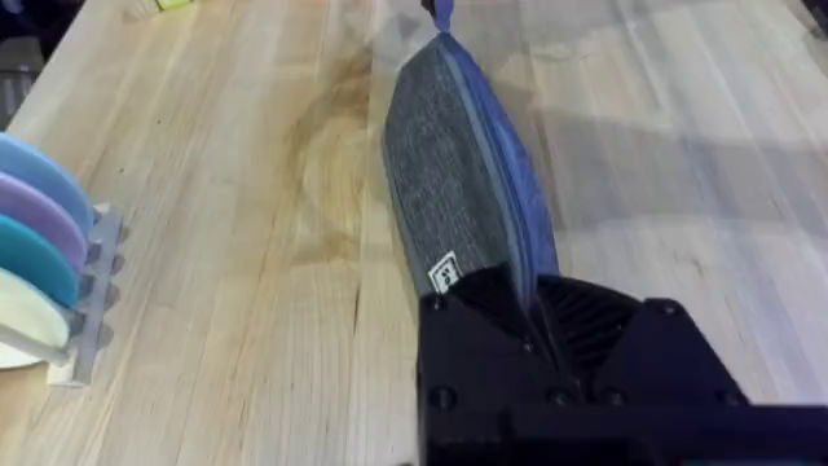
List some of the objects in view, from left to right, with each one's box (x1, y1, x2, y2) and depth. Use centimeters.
1. colorful plastic plate: [0, 132, 93, 238], 25.3 cm
2. colorful plastic plate: [0, 215, 79, 308], 23.9 cm
3. colorful plastic plate: [0, 269, 70, 369], 23.8 cm
4. colorful plastic plate: [0, 172, 88, 271], 24.4 cm

